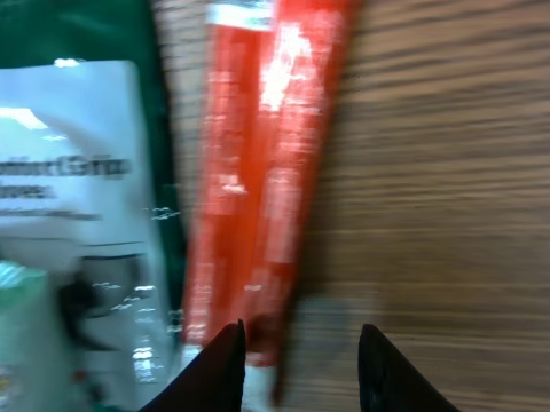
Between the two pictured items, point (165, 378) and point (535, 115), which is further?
point (165, 378)

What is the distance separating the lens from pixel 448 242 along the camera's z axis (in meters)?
0.09

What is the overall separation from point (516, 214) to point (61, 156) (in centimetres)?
11.7

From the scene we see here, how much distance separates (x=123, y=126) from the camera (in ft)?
0.33

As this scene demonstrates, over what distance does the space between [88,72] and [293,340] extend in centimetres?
9.3

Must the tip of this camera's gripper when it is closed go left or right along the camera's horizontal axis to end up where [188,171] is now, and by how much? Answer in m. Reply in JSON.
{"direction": "left", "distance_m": 0.031}

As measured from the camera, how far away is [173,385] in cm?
6.4

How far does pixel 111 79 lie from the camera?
9.8 cm

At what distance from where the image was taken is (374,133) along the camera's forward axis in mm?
87

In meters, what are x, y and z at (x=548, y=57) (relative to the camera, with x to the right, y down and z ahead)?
(0.056, -0.030, 0.071)

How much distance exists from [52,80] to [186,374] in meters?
0.08

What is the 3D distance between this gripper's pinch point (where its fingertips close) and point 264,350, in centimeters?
1.5

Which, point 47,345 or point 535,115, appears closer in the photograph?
point 535,115

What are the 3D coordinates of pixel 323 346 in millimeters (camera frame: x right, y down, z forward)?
(15, 41, 109)

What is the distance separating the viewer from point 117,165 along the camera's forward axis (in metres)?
0.10

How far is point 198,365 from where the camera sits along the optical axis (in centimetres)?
7.1

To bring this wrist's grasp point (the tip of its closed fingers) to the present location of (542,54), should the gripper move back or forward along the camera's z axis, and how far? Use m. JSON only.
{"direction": "back", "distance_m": 0.023}

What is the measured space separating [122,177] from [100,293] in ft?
0.12

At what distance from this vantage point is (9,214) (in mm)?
115

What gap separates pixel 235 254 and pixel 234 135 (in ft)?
0.10

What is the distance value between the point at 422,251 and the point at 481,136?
0.101ft

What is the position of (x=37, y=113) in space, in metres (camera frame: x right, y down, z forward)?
(-0.064, -0.025, 0.104)

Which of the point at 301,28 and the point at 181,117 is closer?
the point at 301,28

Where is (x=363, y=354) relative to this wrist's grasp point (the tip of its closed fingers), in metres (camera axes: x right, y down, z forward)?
(0.014, -0.001, -0.011)

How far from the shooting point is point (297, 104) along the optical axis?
8.4 centimetres
